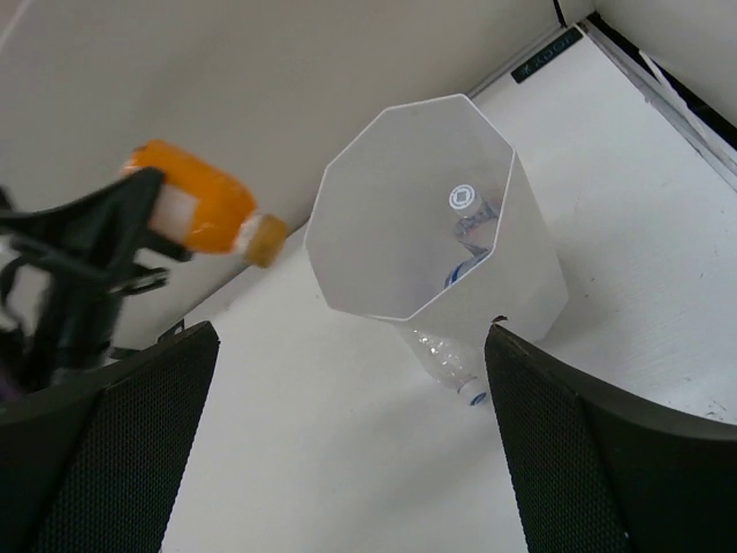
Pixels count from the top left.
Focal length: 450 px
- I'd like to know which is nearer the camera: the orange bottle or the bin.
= orange bottle
